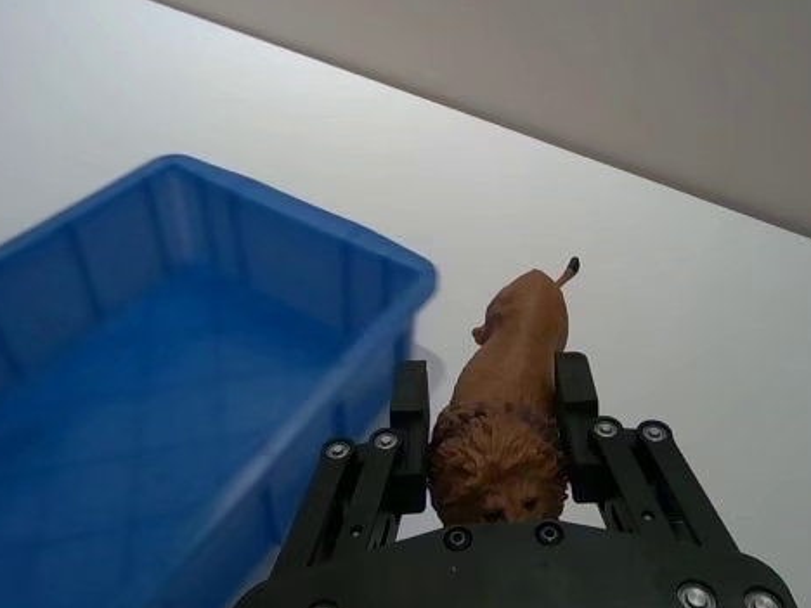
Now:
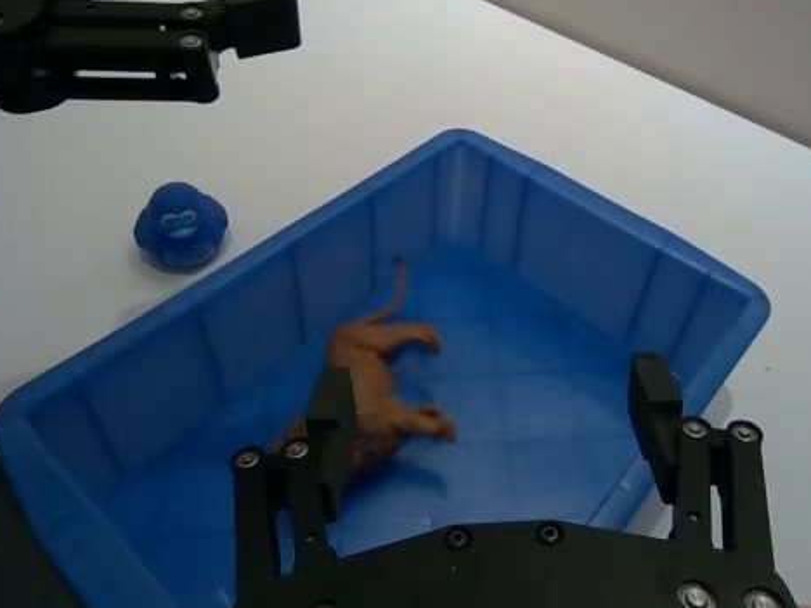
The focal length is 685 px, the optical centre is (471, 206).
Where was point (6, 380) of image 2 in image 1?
out of view
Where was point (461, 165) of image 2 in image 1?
[178, 188]
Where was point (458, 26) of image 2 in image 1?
[219, 60]
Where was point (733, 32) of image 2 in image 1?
[464, 43]
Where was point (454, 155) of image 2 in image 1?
[168, 179]
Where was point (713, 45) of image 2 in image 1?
[451, 57]
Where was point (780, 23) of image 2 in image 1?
[499, 31]
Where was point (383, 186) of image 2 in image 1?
[83, 214]
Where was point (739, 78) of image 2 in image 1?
[477, 84]
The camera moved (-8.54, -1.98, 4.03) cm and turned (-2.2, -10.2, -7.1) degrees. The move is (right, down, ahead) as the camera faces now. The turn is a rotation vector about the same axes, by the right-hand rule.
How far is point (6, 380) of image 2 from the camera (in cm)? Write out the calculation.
In image 1: out of view, so can't triangulate
Depth by eye ~ 30.7 cm
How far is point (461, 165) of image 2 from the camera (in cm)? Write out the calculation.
In image 1: (178, 188)
Lens distortion: small
Without the rotation = (178, 188) rotated by (2.2, 10.2, 7.1) degrees = (318, 137)
Shift in x = 318 - 461 = -143 px
Pixels from centre = 318 - 471 = -153 px
Depth = (focal length * move right - pixels from centre * move ahead) / shift = (685 * (-8.54) - (-153) * 4.03) / (-143) = (-5849.9 - (-616.59)) / (-143) = -5233.31 / (-143) = 36.6 cm
